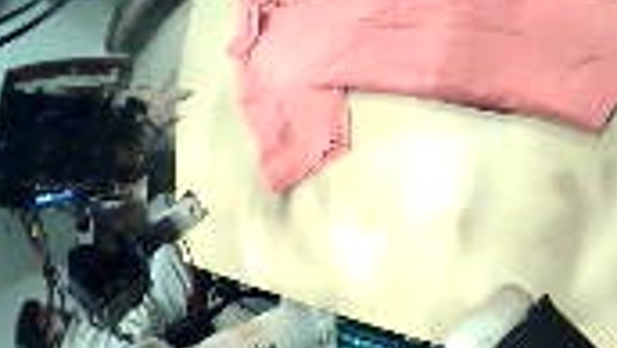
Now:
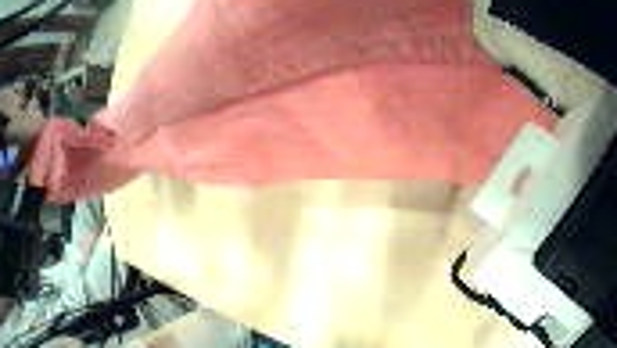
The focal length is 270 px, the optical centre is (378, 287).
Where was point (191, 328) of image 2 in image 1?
[279, 318]
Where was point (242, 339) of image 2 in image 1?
[325, 331]
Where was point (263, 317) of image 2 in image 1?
[351, 303]
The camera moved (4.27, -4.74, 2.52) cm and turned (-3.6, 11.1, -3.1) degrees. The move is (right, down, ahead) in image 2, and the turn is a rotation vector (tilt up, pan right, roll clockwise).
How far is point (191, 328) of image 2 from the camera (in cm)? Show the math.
Same point in image 1: (279, 318)
Lens distortion: too large to triangulate
Estimated depth ~ 36.6 cm
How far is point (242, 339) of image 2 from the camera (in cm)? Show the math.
Same point in image 1: (325, 331)
Lens distortion: too large to triangulate
Estimated depth ~ 43.9 cm
